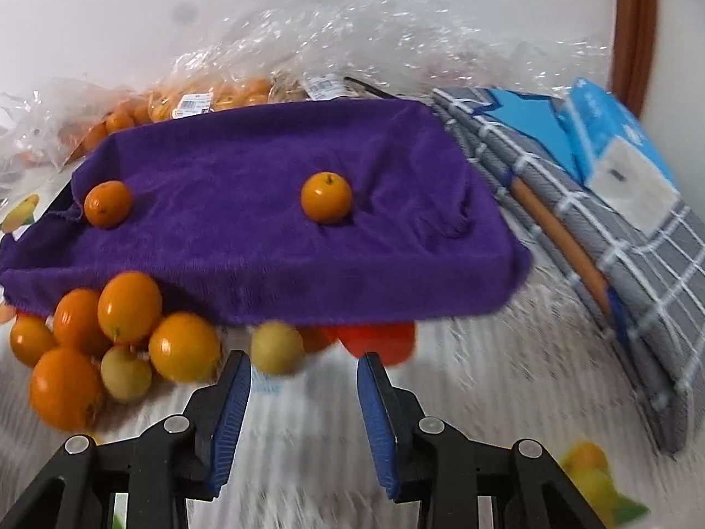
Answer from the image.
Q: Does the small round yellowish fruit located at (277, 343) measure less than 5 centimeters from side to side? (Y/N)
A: Y.
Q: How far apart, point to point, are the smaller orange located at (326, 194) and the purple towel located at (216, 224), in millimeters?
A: 81 millimeters.
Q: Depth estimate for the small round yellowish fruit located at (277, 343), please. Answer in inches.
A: 5.8 inches.
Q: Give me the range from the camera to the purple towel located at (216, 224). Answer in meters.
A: 0.228 meters.
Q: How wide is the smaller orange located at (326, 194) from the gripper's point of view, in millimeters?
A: 31 millimeters.
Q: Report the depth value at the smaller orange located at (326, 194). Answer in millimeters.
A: 197 millimeters.
